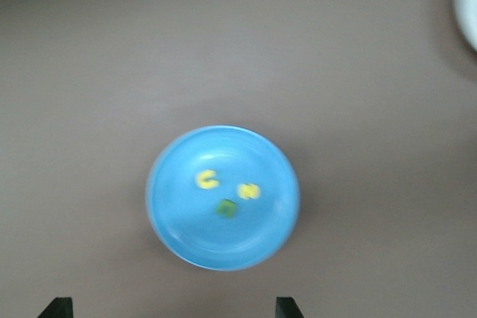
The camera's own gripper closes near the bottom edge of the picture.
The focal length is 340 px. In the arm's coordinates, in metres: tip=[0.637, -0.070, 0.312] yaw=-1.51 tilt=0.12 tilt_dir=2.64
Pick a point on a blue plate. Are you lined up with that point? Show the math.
Blue plate: pixel (222, 186)
Where the gripper would land: (203, 177)
Offset right in the image: about 0.025 m
Offset up in the image: about -0.014 m
Image right, in the arm's axes = (cos(yaw), sin(yaw)) = (cos(-1.51), sin(-1.51)) = (0.061, -0.998)
Image up, in the arm's axes = (-sin(yaw), cos(yaw)) = (0.998, 0.061)
Move = offset right * image right + offset up * image up = 0.025 * (0.061, -0.998) + (-0.014) * (0.998, 0.061) = (-0.012, -0.026) m
Goal = tip + move = (0.637, -0.070) + (-0.012, -0.026) = (0.625, -0.096) m
Length of the move = sqrt((-0.012)^2 + (-0.026)^2) = 0.029 m
Lined up (within 0.02 m)? 0.029 >= 0.02, so no
